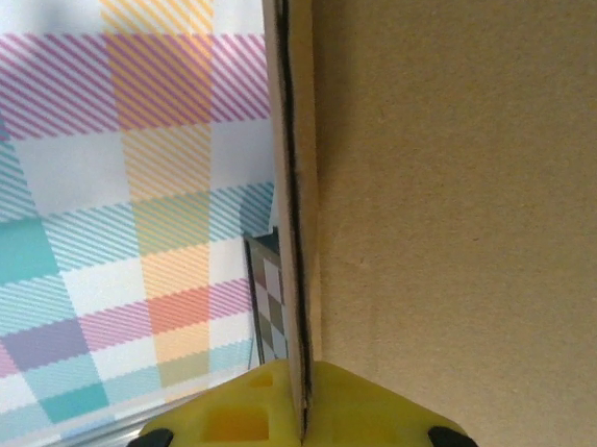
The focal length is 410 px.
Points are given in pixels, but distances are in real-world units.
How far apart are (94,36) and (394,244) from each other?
0.319 m

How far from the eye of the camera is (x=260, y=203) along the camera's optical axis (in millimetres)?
520

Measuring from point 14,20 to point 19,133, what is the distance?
94 millimetres

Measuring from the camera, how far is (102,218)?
437mm

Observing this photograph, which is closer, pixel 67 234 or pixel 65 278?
pixel 67 234

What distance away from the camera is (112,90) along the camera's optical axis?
13.91 inches

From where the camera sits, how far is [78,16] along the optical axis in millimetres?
307

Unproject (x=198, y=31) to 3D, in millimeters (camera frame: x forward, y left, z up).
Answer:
(351, 86, 164)

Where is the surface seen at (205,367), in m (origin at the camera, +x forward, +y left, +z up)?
(0.742, 0.170, -0.263)

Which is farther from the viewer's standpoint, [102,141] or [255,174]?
[255,174]

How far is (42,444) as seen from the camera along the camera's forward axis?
68.3 cm

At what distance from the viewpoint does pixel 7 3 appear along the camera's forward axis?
28.5 centimetres

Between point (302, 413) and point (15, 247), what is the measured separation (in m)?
0.455

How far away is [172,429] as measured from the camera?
0.064 meters

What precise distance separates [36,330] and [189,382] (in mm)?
323

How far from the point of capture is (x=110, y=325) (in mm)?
559

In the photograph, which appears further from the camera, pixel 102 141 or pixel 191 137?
pixel 191 137
